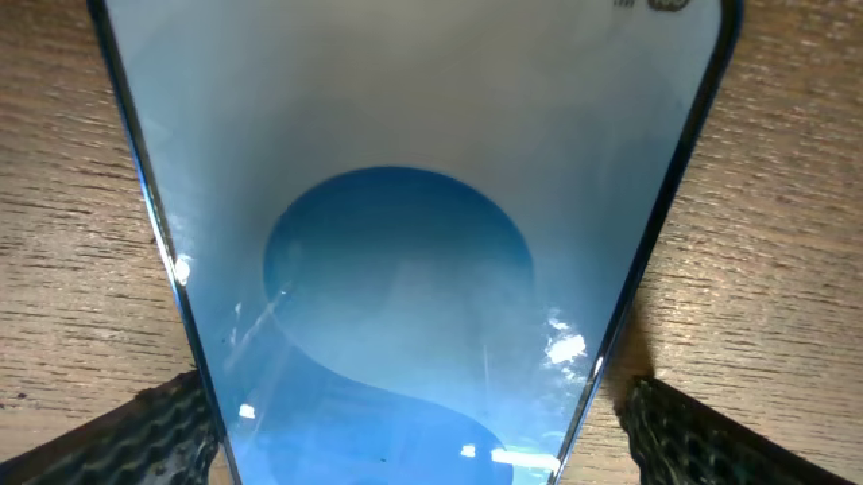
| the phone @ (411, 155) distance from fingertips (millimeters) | 55 |
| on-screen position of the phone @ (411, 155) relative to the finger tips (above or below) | above |
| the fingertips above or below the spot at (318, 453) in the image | above |
